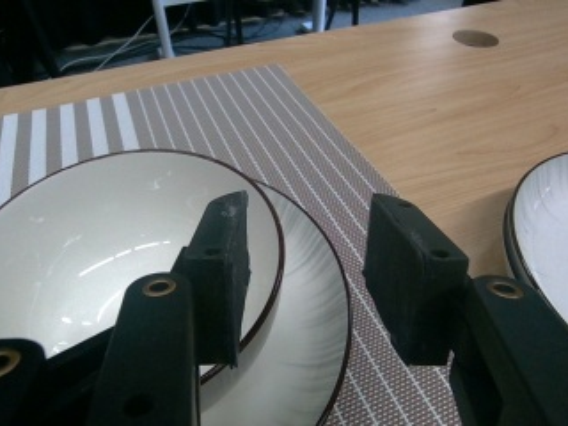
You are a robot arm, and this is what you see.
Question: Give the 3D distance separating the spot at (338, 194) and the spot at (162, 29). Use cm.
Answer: Approx. 163.6 cm.

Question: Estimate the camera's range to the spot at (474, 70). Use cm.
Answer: Approx. 38.8 cm.

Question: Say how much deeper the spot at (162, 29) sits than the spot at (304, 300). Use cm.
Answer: Approx. 141.2 cm.

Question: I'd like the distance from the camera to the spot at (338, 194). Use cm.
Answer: Approx. 25.9 cm.

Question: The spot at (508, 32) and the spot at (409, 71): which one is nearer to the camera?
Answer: The spot at (409, 71).

